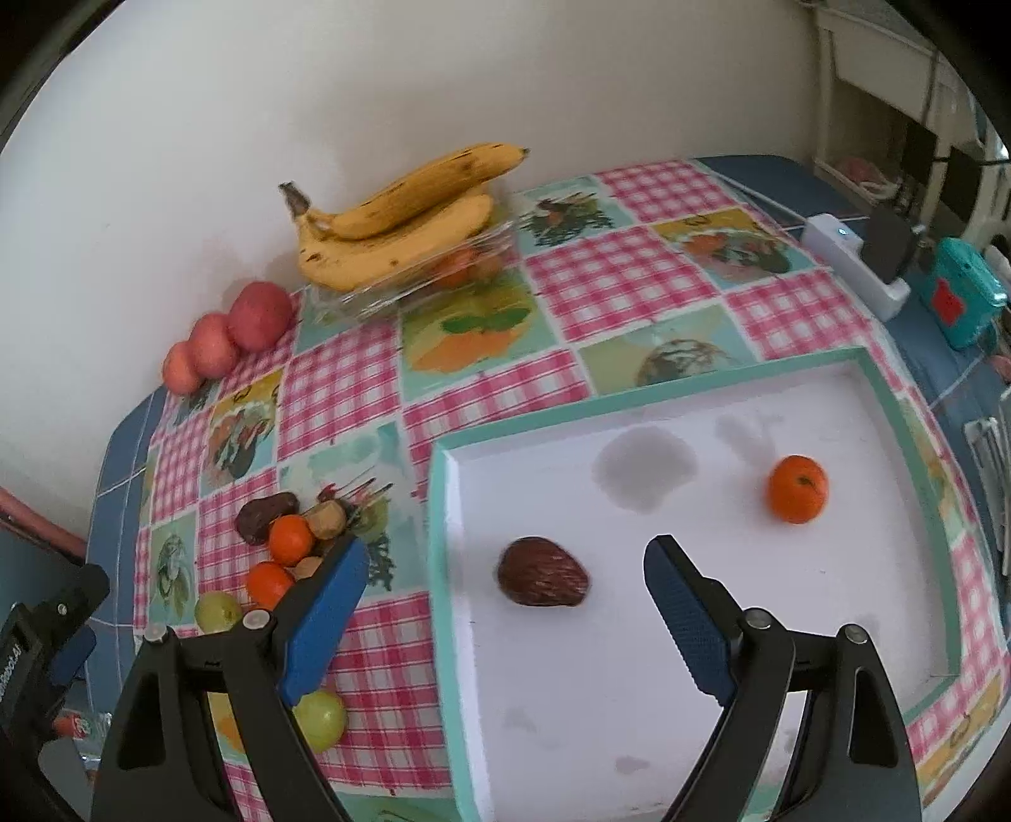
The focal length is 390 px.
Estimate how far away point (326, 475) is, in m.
0.267
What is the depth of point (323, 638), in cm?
7.5
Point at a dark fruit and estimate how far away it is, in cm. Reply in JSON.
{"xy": [538, 575], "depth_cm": 17.2}
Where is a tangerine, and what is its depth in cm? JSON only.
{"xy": [798, 484], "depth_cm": 15.4}
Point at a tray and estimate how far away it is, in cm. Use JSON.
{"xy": [574, 712], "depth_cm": 15.8}
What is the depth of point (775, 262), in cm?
24.4
